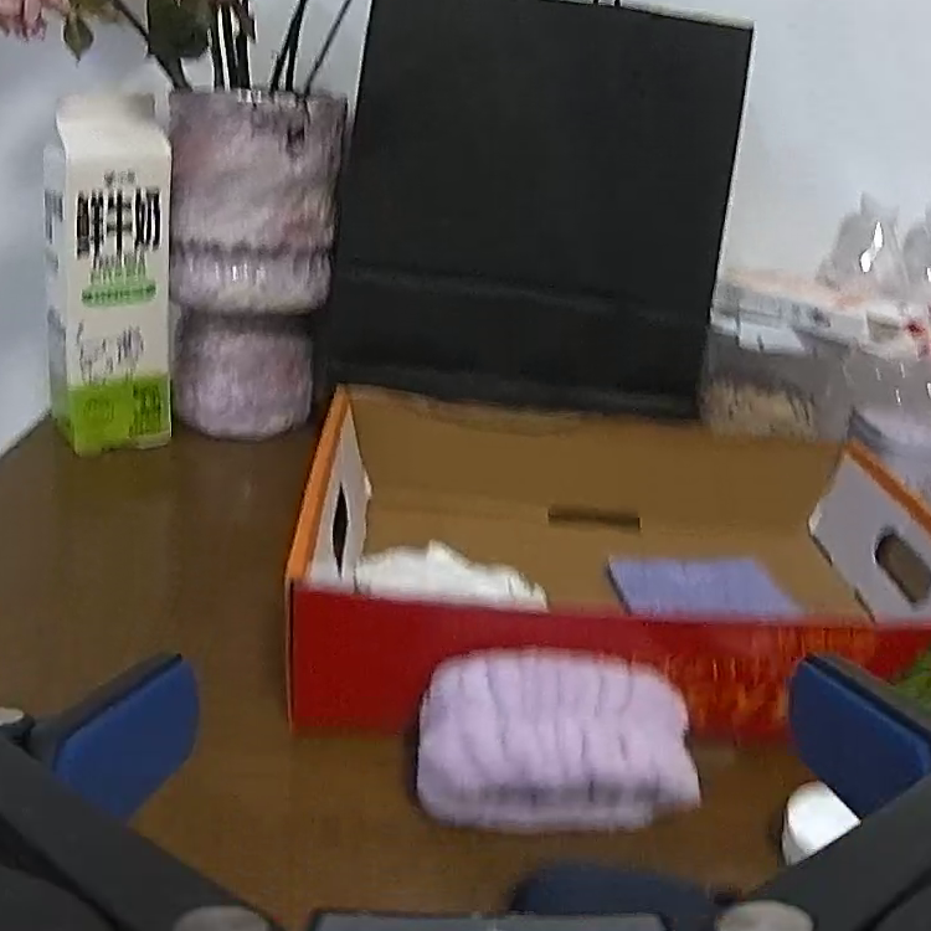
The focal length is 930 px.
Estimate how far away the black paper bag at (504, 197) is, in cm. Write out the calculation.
Physical size ~ 25.3 cm
Endpoints: (343, 174), (721, 229)
Apparent size = sqrt((721 - 343)**2 + (229 - 174)**2) = 382 px
Distance from the camera = focal length * physical size / apparent size = 930 * 25.3 / 382 = 61.6 cm
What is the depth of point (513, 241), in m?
0.60
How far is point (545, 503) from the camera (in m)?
0.57
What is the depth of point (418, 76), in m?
0.57
